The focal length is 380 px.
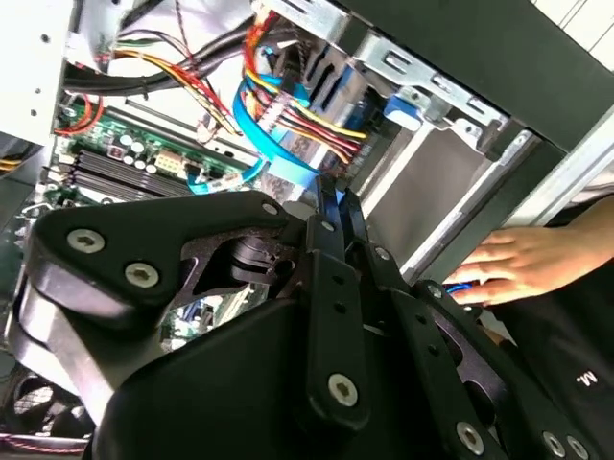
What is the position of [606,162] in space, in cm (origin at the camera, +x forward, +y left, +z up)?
(42.0, -33.7, 7.4)

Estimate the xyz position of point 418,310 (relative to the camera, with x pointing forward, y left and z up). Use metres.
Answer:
(0.098, -0.029, -0.021)

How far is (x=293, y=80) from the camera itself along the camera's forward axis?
0.158m

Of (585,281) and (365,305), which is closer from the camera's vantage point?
(365,305)

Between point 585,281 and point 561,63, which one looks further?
point 585,281

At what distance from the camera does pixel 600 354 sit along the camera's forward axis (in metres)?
0.510

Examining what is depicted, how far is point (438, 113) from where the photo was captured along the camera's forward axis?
0.614ft

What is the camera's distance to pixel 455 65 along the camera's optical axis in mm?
153

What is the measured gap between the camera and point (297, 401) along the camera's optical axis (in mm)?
64

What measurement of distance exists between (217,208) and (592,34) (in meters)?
0.399

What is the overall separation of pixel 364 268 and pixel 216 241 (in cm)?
5.0

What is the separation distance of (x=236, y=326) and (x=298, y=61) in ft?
0.790

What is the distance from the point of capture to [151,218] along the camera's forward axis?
8.4 centimetres

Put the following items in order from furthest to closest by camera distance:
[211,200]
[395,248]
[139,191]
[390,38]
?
1. [139,191]
2. [395,248]
3. [390,38]
4. [211,200]

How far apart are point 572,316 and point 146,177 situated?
1.945ft

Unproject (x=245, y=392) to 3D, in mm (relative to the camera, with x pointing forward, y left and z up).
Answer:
(65, 10, -28)

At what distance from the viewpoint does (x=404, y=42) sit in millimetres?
144

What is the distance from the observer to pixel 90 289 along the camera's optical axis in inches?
2.54

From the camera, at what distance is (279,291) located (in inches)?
4.55

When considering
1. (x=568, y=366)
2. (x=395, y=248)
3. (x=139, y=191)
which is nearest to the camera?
(x=395, y=248)

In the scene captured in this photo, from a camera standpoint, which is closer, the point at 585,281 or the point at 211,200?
the point at 211,200

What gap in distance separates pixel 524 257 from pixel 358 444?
1.435ft

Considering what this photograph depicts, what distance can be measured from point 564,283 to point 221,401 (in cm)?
48.6
